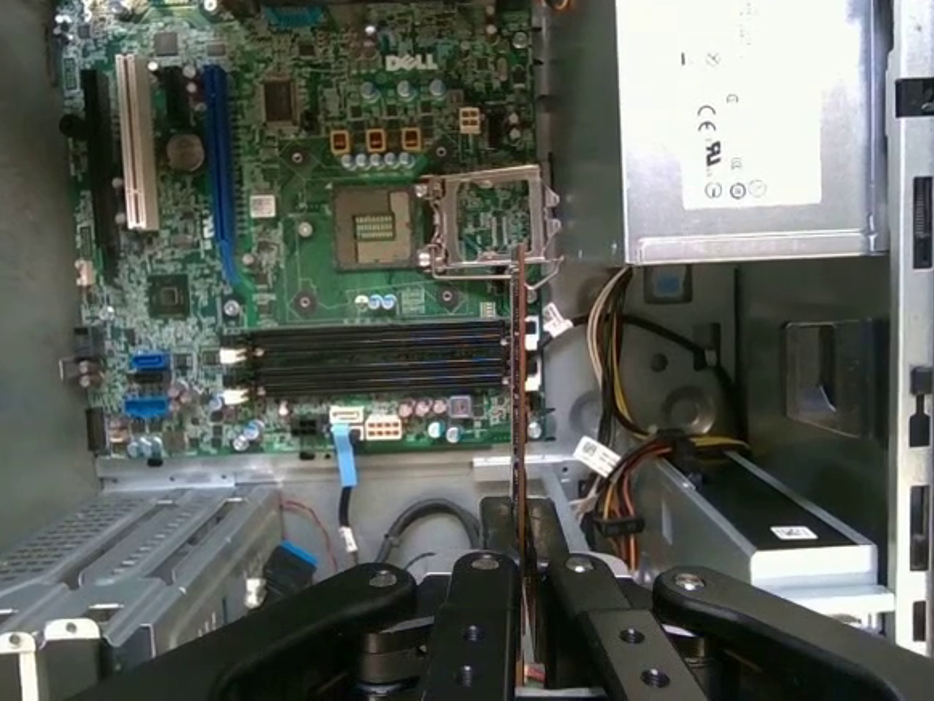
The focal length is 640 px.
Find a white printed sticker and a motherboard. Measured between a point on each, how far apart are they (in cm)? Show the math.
White printed sticker: pixel (595, 455), depth ≈ 31.7 cm
Motherboard: pixel (309, 190), depth ≈ 33.2 cm
Offset in the image plane ≈ 20.0 cm
Depth offset = 33.2 - 31.7 = 1.5 cm
Total distance = sqrt(offset in the image plane^2 + depth offset^2) = sqrt(20.0^2 + 1.5^2) = 20.1 cm
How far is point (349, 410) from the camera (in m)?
0.333
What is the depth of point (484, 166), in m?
0.330
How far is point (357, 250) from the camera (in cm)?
33.1
